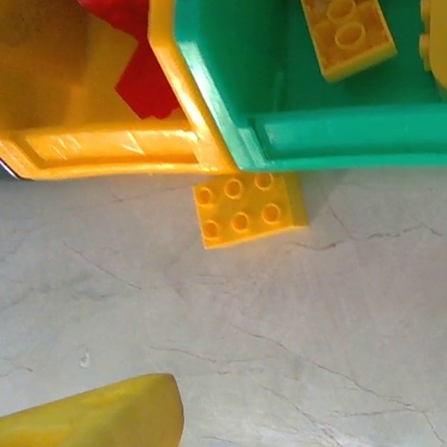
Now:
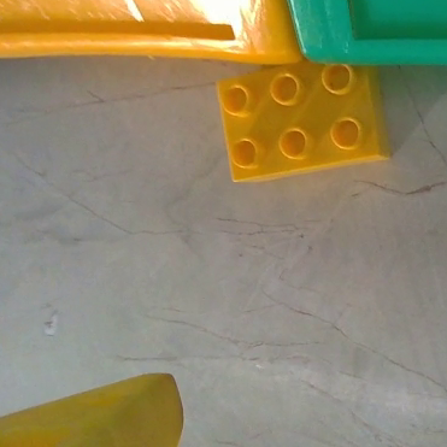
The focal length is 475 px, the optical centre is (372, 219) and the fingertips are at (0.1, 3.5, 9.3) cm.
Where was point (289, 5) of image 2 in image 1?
[226, 143]
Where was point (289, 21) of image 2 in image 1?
[228, 151]
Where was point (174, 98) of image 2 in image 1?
[167, 195]
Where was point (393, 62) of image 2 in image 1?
[292, 169]
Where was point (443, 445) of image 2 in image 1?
[358, 424]
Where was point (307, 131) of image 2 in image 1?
[247, 213]
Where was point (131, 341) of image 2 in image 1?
[142, 367]
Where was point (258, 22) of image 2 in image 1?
[209, 153]
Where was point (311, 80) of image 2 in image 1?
[248, 182]
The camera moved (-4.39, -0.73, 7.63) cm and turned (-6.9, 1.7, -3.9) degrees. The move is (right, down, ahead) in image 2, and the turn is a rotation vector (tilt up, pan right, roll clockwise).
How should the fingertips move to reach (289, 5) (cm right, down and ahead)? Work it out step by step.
In image 1: (226, 143)
Lens distortion: small
Corrected for the turn = (226, 143) rotated by (6.9, -1.7, 3.9) degrees = (214, 71)
Shift in x = 214 − 289 = -75 px
Pixels from centre = 214 − 372 = -158 px
Depth = (focal length × move right − pixels from centre × move ahead) ÷ shift = (475 × (-4.39) − (-158) × 7.63) ÷ (-75) = (-2085.25 − (-1205.54)) ÷ (-75) = -879.71 ÷ (-75) = 11.7 cm
Right of the camera = (x − centre x) × depth ÷ focal length = (289 − 372) × 11.7 ÷ 475 = -2.0 cm
Down from the camera = (y − centre y) × depth ÷ focal length = (5 − 219) × 11.7 ÷ 475 = -5.3 cm
Offset = (right, down, depth) − fingertips = (-2.0, -5.3, 11.7) − (0.1, 3.5, 9.3) = (-2.1, -8.8, 2.4) cm
Between the fingers? no
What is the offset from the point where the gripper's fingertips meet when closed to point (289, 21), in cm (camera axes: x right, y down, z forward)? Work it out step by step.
In image 1: (228, 151)
Lens distortion: small
Corrected for the turn = (228, 151) rotated by (6.9, -1.7, 3.9) degrees = (216, 80)
Shift in x = 216 − 289 = -73 px
Pixels from centre = 216 − 372 = -156 px
Depth = (focal length × move right − pixels from centre × move ahead) ÷ shift = (475 × (-4.39) − (-156) × 7.63) ÷ (-73) = (-2085.25 − (-1190.28)) ÷ (-73) = -894.97 ÷ (-73) = 12.3 cm
Right of the camera = (x − centre x) × depth ÷ focal length = (289 − 372) × 12.3 ÷ 475 = -2.1 cm
Down from the camera = (y − centre y) × depth ÷ focal length = (21 − 219) × 12.3 ÷ 475 = -5.1 cm
Offset = (right, down, depth) − fingertips = (-2.1, -5.1, 12.3) − (0.1, 3.5, 9.3) = (-2.2, -8.6, 3.0) cm
Between the fingers? no
